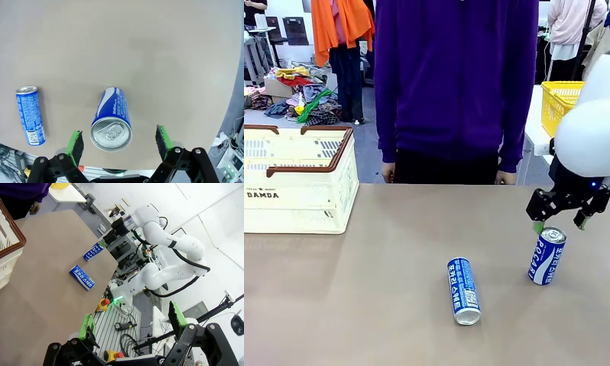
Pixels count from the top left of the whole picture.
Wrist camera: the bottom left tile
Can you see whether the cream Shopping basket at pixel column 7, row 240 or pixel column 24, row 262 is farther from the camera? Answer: pixel column 24, row 262
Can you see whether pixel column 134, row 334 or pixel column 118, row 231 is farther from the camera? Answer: pixel column 134, row 334
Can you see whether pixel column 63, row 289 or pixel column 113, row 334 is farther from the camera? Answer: pixel column 113, row 334
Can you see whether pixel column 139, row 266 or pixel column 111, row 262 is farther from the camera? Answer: pixel column 139, row 266
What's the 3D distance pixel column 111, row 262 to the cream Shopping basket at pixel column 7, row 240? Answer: 815 millimeters
